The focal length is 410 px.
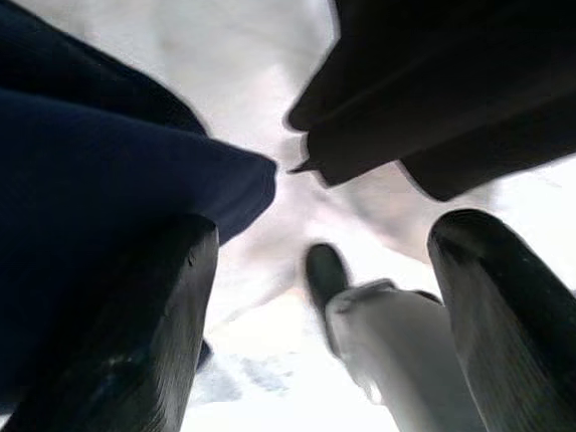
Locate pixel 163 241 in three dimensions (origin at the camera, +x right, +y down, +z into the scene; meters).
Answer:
(-0.024, 0.005, 0.080)

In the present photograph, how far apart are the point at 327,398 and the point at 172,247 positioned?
25.64 inches

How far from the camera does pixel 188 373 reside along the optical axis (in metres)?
0.08

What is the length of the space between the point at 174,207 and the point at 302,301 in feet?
1.92

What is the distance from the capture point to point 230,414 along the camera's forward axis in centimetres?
65.1

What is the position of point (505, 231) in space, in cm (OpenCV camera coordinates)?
(4.3, 0.3, 8.0)

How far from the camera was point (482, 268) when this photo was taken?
0.07m

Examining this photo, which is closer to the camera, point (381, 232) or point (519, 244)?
point (519, 244)

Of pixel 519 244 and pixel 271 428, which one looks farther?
pixel 271 428

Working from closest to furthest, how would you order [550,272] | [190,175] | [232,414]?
[550,272] → [190,175] → [232,414]

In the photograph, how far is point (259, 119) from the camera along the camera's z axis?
66.9 centimetres

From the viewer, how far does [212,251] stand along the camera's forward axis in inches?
3.90

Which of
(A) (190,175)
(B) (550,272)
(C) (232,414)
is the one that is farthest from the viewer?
(C) (232,414)

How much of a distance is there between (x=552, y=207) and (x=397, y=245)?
291 mm

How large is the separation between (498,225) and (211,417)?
67.1cm

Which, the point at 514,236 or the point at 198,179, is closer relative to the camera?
the point at 514,236

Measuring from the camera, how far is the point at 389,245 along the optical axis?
67.0cm

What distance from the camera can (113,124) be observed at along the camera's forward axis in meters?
0.07

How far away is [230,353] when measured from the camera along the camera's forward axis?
652mm

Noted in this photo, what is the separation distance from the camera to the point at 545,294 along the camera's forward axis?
2.48 inches

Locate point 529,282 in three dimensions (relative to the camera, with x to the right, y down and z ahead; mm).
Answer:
(40, 11, 65)

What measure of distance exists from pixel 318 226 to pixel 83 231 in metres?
0.60

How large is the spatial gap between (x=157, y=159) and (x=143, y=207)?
1.0cm
